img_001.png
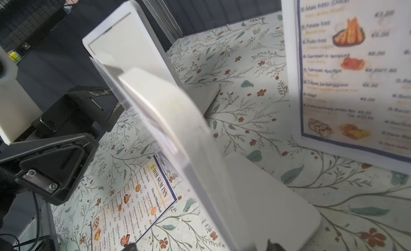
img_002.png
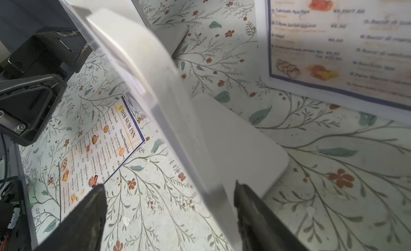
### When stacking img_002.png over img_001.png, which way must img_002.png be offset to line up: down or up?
down

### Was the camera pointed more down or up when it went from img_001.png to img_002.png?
down

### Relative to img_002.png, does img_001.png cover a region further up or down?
up

